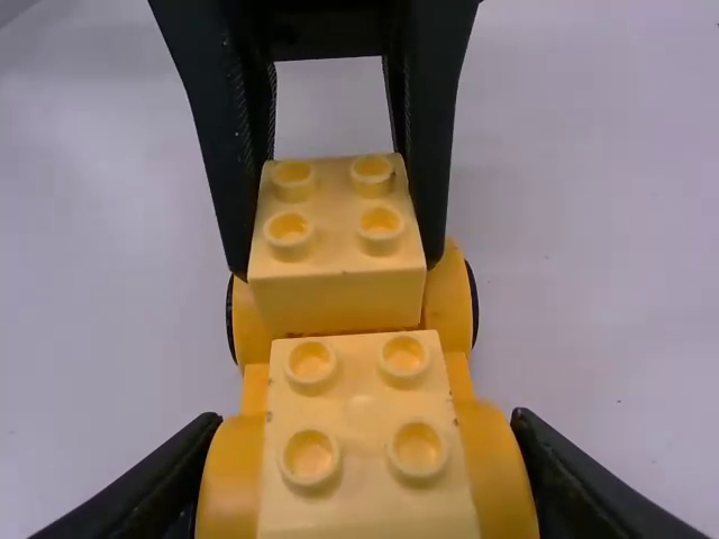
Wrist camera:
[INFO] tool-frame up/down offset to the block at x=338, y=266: Up: 38 mm
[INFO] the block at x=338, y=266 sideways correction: Left: 5 mm
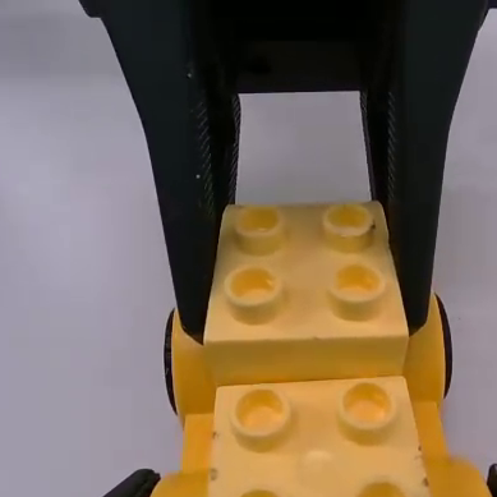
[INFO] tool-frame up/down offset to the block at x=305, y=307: Up: 37 mm
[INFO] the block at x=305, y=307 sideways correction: Left: 3 mm
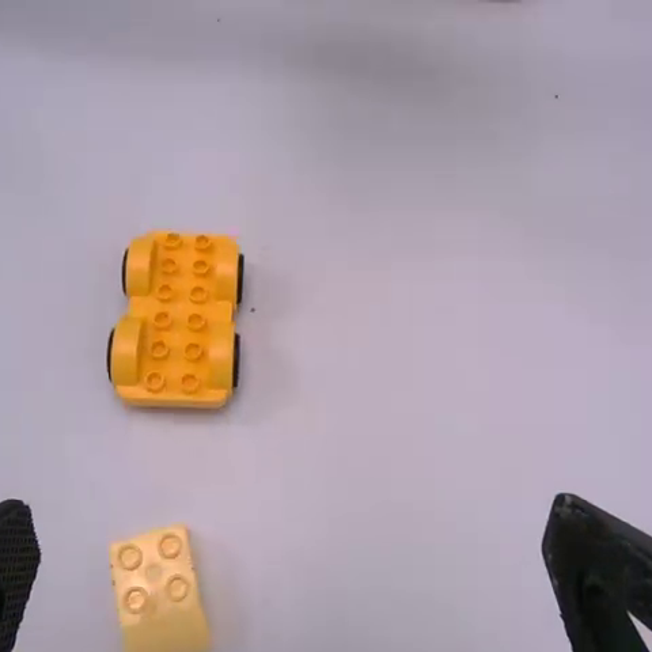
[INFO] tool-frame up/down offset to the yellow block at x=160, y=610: Down: 119 mm
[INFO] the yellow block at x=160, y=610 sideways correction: Left: 50 mm
